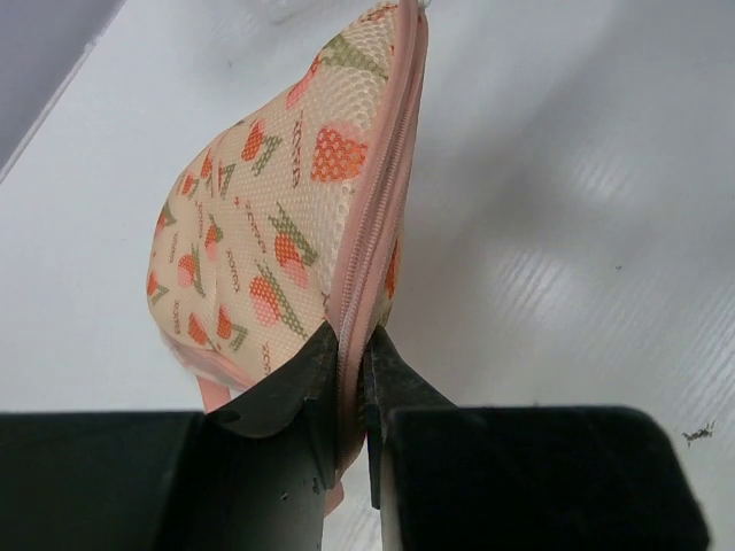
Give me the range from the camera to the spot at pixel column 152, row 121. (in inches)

16.6 inches

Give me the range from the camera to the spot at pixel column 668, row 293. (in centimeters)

23.8 centimeters

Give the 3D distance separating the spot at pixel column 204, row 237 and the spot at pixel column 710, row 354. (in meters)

0.277 meters

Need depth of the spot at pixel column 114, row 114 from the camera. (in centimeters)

44.3 centimeters

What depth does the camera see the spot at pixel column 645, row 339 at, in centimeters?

23.7 centimeters

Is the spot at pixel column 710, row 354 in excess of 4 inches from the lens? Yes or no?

Yes

